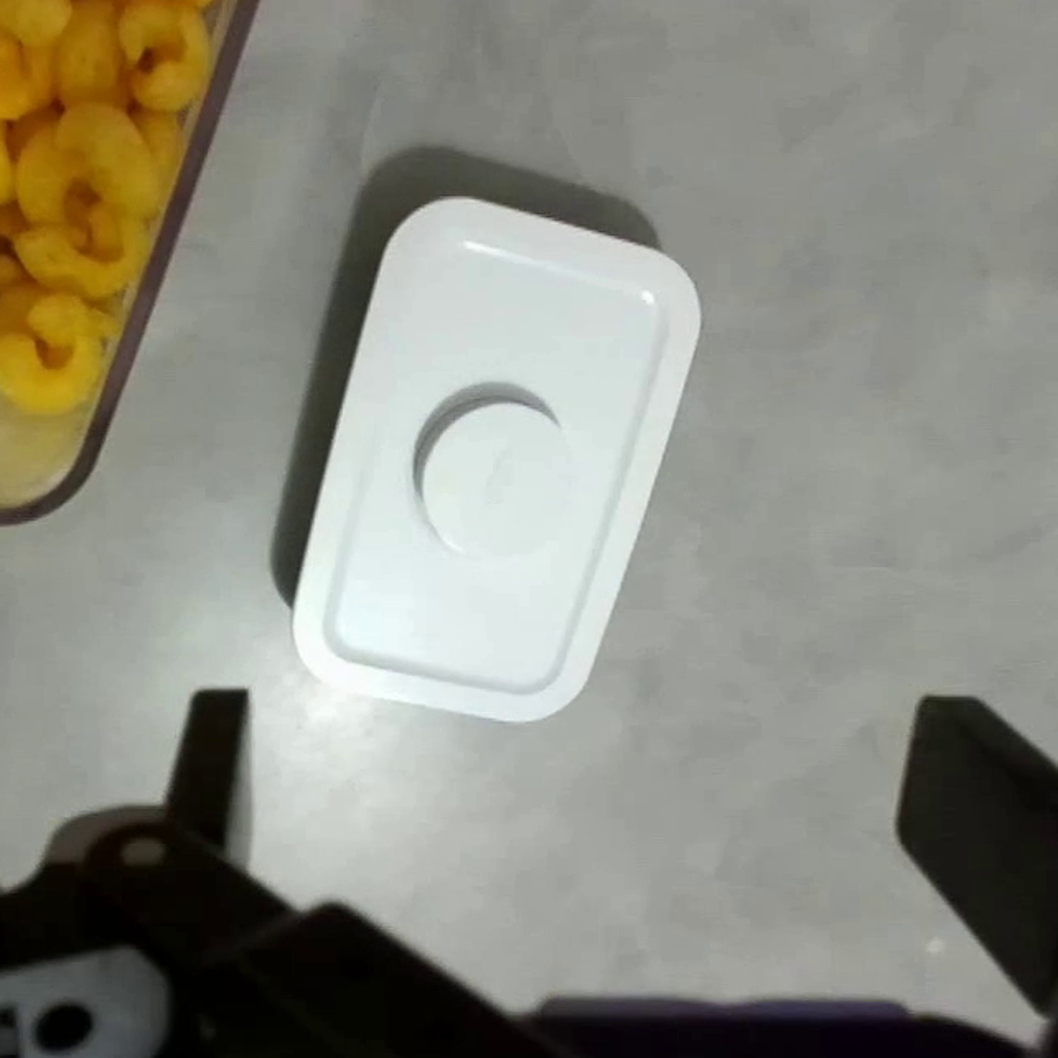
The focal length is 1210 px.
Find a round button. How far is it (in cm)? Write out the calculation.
Location: (496, 467)
Opposite edges: (494, 401), (494, 556)
Apparent size = 556 − 401 = 155 px
Physical size ≈ 5.0 cm
Depth = focal length × physical size / apparent size = 1210 × 5.0 / 155 = 39.0 cm
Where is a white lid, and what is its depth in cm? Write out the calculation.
Location: (526, 351)
Opposite edges: (426, 705), (560, 224)
Apparent size = √((560 − 426)² + (705 − 224)²) = 499 px
Physical size ≈ 16.1 cm
Depth = focal length × physical size / apparent size = 1210 × 16.1 / 499 = 39.0 cm
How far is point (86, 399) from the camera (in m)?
0.37
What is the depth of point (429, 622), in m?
0.42
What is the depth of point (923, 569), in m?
0.45
